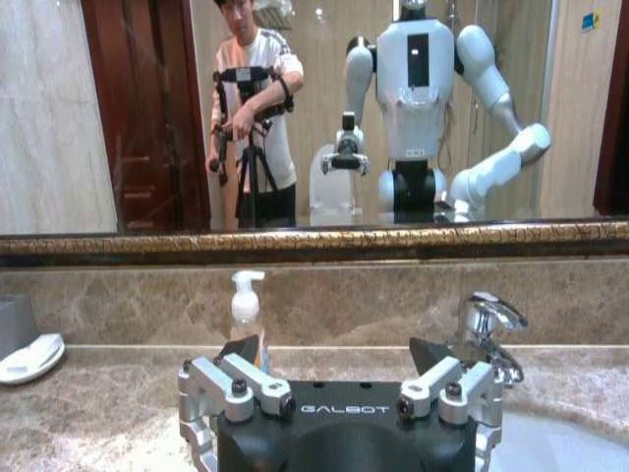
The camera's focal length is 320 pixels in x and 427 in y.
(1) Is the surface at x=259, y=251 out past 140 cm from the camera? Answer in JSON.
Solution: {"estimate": false}
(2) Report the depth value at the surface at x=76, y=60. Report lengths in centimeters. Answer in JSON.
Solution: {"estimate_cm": 109.3}
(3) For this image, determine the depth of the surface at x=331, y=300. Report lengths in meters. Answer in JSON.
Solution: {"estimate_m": 0.602}
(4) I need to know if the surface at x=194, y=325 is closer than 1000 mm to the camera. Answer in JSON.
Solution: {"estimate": true}
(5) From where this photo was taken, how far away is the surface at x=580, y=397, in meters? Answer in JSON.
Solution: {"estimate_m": 0.477}
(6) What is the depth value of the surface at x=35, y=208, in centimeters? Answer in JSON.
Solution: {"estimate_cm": 97.0}
